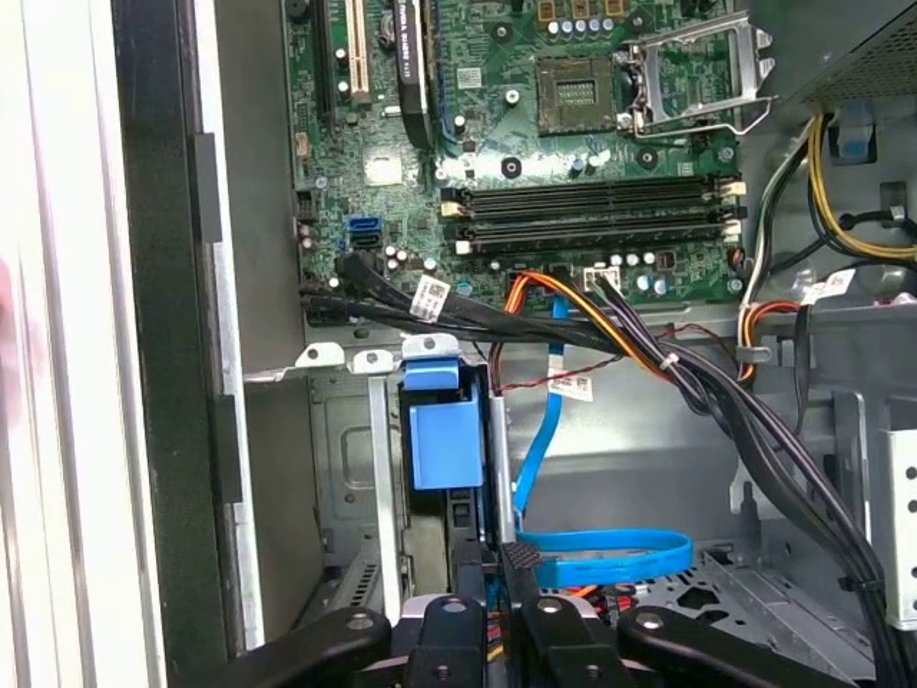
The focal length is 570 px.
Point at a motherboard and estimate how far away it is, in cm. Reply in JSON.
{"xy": [473, 149], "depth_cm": 31.4}
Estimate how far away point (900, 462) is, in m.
0.17
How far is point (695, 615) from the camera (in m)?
0.27
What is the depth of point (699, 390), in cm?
25.5
